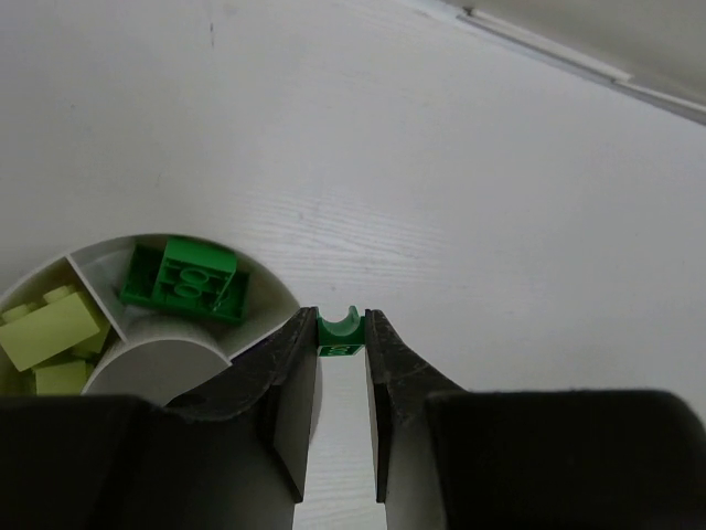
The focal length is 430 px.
what depth is the spot at pixel (392, 243) at
(Unit: millimeters) Return JSON.
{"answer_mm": 338}
Range to the spot at pixel (684, 499) (millimeters)? Return JSON.
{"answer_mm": 29}
What is the depth value of the spot at pixel (20, 282) (millimeters)? Return JSON.
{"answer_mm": 170}
What is the direct line distance between the spot at pixel (626, 189) and the spot at pixel (684, 499) (millimeters)? Return JSON.
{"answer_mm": 512}
If I drew a straight line from the spot at pixel (53, 51) to the spot at pixel (64, 388), how long would it be (millimeters)? Return JSON.
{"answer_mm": 192}
Length of the straight line joining the spot at pixel (20, 282) and the spot at pixel (110, 371) (millimeters)? Return JSON.
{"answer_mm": 55}
Need the farther of the spot at pixel (53, 51) and the spot at pixel (110, 371) from the camera. Return JSON.
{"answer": "spot at pixel (53, 51)"}
Estimate depth: the spot at pixel (64, 388). (Unit: millimeters) Return JSON.
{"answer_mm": 191}
